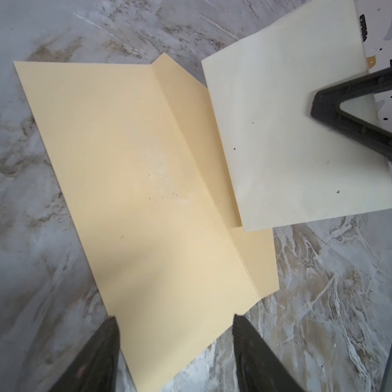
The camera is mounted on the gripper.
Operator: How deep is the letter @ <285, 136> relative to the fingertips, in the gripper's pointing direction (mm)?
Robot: 98
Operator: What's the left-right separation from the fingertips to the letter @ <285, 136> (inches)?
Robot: 3.1 right
